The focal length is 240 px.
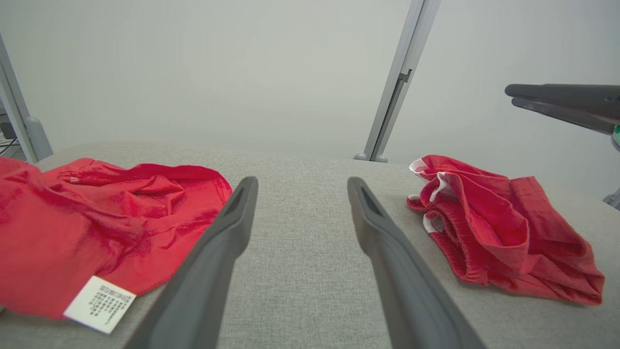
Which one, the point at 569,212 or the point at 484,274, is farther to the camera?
the point at 569,212

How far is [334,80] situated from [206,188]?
0.475 metres

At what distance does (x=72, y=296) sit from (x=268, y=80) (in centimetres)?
57.4

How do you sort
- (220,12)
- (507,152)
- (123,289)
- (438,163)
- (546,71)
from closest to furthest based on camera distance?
(123,289) → (438,163) → (220,12) → (546,71) → (507,152)

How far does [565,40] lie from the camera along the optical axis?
614 mm

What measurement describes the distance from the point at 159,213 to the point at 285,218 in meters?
0.126

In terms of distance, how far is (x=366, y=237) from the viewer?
0.082 metres

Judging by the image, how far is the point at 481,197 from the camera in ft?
0.778

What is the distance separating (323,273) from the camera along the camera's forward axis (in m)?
0.216

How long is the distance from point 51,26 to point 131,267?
0.719 meters

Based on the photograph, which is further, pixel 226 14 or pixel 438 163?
pixel 226 14

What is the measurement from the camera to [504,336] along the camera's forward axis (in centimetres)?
19.3

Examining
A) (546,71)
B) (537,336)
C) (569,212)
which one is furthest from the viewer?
(546,71)

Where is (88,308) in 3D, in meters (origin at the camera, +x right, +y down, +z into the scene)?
(-0.146, 0.093, 0.149)

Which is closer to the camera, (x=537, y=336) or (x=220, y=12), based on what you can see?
(x=537, y=336)

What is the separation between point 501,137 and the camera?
0.759 metres

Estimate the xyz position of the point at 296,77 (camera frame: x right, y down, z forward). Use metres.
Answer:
(-0.036, -0.238, 0.625)

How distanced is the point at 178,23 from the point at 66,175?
0.482 metres

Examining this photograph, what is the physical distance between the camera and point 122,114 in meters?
0.644

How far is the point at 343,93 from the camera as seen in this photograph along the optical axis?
655mm

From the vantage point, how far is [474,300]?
0.708 feet

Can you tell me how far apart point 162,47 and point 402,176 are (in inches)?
24.51

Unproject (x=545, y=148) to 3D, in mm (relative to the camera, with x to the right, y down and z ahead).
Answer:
(814, -67, 792)
